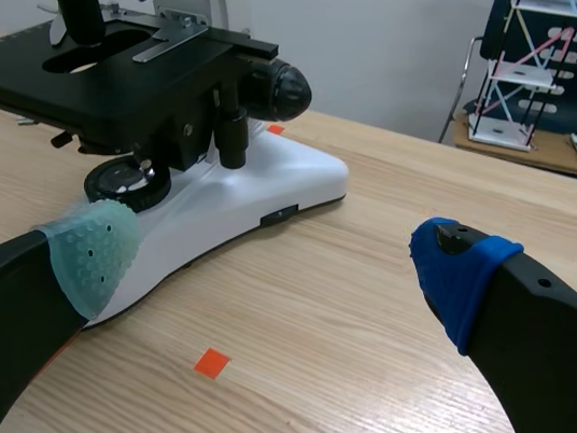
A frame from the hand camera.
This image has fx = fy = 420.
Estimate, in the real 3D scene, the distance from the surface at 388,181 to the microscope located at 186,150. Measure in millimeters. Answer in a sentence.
The surface at 388,181 and the microscope located at 186,150 are 246 millimetres apart.
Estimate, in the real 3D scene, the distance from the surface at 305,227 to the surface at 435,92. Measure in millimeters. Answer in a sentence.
The surface at 305,227 and the surface at 435,92 are 1184 millimetres apart.
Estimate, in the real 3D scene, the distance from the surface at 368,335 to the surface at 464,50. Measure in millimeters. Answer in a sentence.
The surface at 368,335 and the surface at 464,50 are 1263 millimetres apart.
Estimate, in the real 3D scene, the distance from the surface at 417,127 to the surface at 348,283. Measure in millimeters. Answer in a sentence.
The surface at 417,127 and the surface at 348,283 are 1273 millimetres apart.
